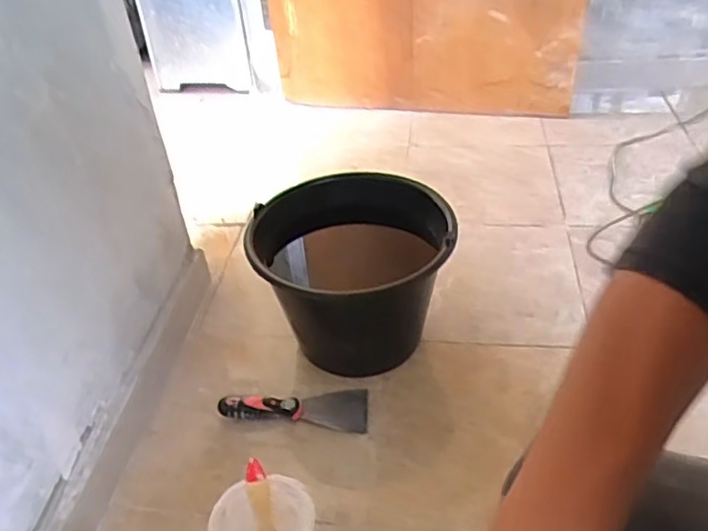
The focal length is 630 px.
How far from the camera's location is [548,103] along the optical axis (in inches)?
53.95

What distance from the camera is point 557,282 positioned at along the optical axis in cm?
98.2

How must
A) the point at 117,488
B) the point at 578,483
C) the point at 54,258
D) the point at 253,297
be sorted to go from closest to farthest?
the point at 578,483 < the point at 54,258 < the point at 117,488 < the point at 253,297

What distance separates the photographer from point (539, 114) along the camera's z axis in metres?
1.393

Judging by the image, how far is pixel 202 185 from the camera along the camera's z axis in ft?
5.636

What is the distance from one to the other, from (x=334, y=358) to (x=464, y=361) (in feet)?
0.600

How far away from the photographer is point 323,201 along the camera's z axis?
0.931 m

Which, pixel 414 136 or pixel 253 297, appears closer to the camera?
pixel 253 297

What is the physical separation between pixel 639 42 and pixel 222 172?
1.045m

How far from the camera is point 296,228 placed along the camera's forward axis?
0.953 m

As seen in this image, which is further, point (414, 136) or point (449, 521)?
point (414, 136)

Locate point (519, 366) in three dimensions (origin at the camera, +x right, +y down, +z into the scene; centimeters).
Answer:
(22.7, 13.9, 87.1)

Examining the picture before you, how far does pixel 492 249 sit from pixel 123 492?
2.161 feet

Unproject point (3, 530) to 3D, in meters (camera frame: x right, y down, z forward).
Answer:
(-0.328, 0.248, 0.593)

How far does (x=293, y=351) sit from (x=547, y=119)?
0.809 meters

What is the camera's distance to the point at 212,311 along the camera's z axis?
100.4cm

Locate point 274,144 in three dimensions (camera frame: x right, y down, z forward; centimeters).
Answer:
(-19.5, -29.7, 156.2)

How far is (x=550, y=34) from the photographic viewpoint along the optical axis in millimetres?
1288

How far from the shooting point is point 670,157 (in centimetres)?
121.5

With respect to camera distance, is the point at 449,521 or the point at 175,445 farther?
the point at 175,445

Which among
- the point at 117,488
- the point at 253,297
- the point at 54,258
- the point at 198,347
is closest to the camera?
the point at 54,258

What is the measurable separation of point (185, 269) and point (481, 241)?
0.488 m

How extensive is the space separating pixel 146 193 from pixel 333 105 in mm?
748
